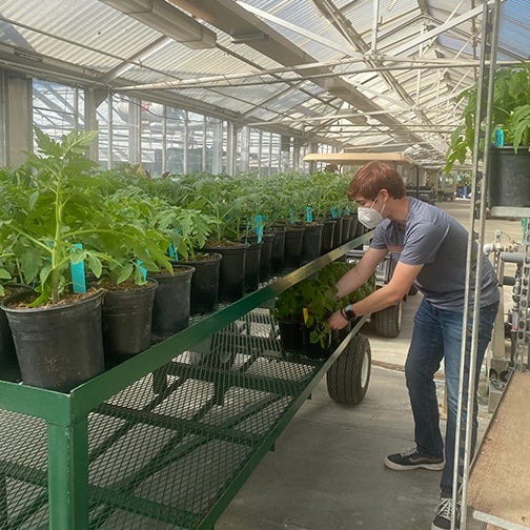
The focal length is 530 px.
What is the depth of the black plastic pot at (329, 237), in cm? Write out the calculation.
Edges: (329, 219), (326, 253)
Physical size: about 23.5 cm
Size in the image = sqrt((329 - 326)^2 + (253 - 219)^2) = 34 px
Distance = focal length * physical size / size in the image = 530 * 23.5 / 34 = 366.3 cm
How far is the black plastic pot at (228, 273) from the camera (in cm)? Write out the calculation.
Edges: (225, 245), (225, 303)
Physical size: about 24.2 cm
Size in the image = 303 - 245 = 58 px
Distance = focal length * physical size / size in the image = 530 * 24.2 / 58 = 221.1 cm
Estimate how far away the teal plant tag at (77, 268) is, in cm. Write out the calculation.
Edges: (75, 243), (79, 293)
Physical size: about 12.9 cm
Size in the image = sqrt((79 - 75)^2 + (293 - 243)^2) = 50 px
Distance = focal length * physical size / size in the image = 530 * 12.9 / 50 = 136.7 cm
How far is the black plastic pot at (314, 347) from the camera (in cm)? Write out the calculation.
Edges: (309, 327), (309, 357)
Physical size: about 18.9 cm
Size in the image = 357 - 327 = 30 px
Distance = focal length * physical size / size in the image = 530 * 18.9 / 30 = 333.9 cm
